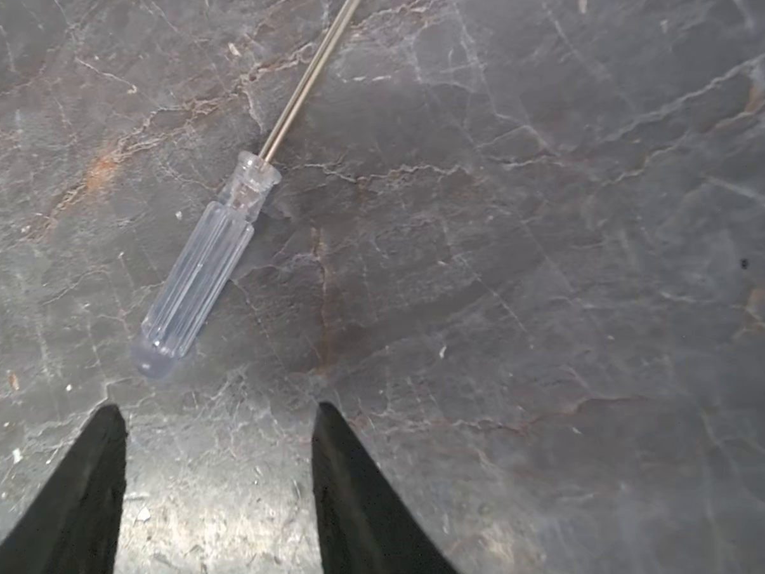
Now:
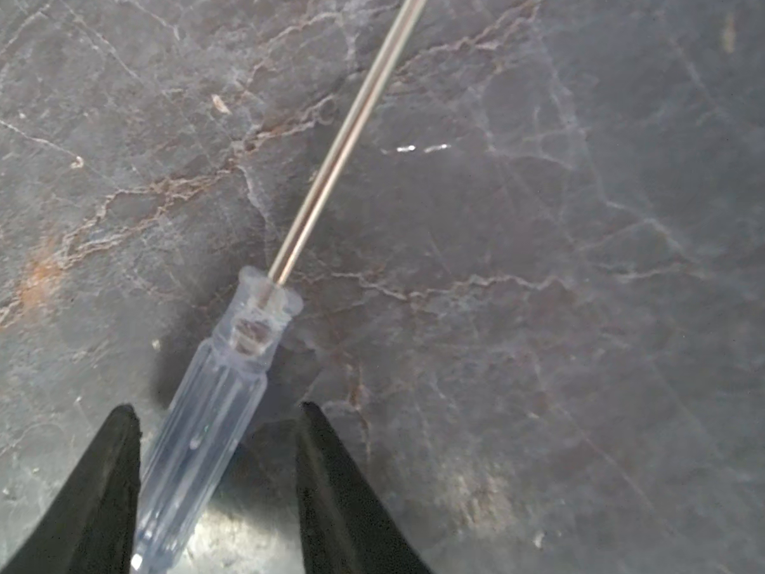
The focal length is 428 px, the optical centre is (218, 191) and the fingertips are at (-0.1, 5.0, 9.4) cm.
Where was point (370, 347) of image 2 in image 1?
[329, 215]
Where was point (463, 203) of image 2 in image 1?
[397, 115]
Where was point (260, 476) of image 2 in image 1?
[247, 307]
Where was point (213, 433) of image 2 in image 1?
[214, 268]
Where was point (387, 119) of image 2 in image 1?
[348, 59]
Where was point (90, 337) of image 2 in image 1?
[133, 210]
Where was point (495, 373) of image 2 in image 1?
[416, 233]
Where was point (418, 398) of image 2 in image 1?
[361, 251]
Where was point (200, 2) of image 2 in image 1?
out of view
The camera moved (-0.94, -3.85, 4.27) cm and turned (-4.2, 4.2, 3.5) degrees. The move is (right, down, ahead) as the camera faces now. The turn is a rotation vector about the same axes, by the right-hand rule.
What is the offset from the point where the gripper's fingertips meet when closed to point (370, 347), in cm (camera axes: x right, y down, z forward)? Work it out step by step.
Match in image 1: (329, 215)
Lens distortion: small
With the camera's turn undone = (329, 215) rotated by (4.2, -4.2, -3.5) degrees = (296, 178)
Parallax in y = 178 - 347 = -169 px
Pixels from centre = 178 - 191 = -13 px
Depth = (focal length · move down - pixels from centre · move ahead) / parallax = (428 · (-3.85) - (-13) · 4.27) / (-169) = (-1647.8 - (-55.51)) / (-169) = -1592.29 / (-169) = 9.4 cm
Right of the camera ≈ 3.3 cm
Down from the camera ≈ 3.2 cm
Offset = (right, down, depth) - fingertips = (3.3, 3.2, 9.4) - (-0.1, 5.0, 9.4) = (3.4, -1.8, 0.0) cm
Between the fingers? maybe
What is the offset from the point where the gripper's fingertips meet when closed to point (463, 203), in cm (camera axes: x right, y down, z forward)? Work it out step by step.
Match in image 1: (397, 115)
Lens distortion: small
With the camera's turn undone = (397, 115) rotated by (4.2, -4.2, -3.5) degrees = (358, 75)
Parallax in y = 75 - 203 = -128 px
Pixels from centre = 75 - 191 = -116 px
Depth = (focal length · move down - pixels from centre · move ahead) / parallax = (428 · (-3.85) - (-116) · 4.27) / (-128) = (-1647.8 - (-495.32)) / (-128) = -1152.48 / (-128) = 9.0 cm
Right of the camera = (x - centre x) · depth / focal length = (463 - 218) · 9.0 / 428 = 5.2 cm
Down from the camera = (y - centre y) · depth / focal length = (203 - 191) · 9.0 / 428 = 0.3 cm
Offset = (right, down, depth) - fingertips = (5.2, 0.3, 9.0) - (-0.1, 5.0, 9.4) = (5.3, -4.7, -0.4) cm
Between the fingers? no
